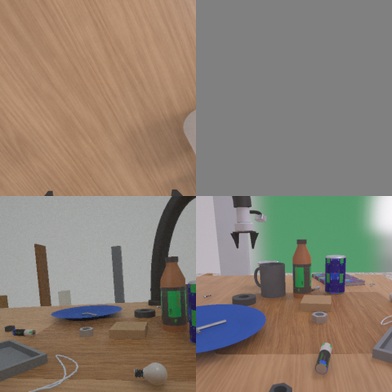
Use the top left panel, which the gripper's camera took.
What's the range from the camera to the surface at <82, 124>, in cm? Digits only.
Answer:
27.8
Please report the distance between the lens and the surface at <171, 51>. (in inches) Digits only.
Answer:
9.6
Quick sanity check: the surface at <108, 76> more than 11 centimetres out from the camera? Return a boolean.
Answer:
true
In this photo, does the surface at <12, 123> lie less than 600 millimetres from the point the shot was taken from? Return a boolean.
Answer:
true
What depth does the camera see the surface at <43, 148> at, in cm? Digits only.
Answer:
29.1
